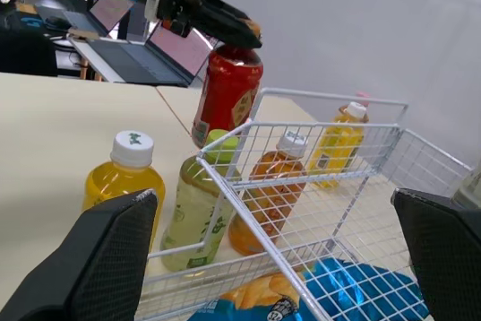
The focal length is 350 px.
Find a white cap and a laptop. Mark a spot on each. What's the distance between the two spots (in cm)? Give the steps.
White cap: at (133, 151), depth ≈ 25.6 cm
Laptop: at (154, 57), depth ≈ 120.6 cm
Offset across the image ≈ 44.3 cm
Depth offset = 120.6 − 25.6 = 95.0 cm
Distance = √(offset across the image² + depth offset²) = √(44.3² + 95.0²) = 104.8 cm
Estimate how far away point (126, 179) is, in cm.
26.7
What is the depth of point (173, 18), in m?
0.332
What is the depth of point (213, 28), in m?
0.324
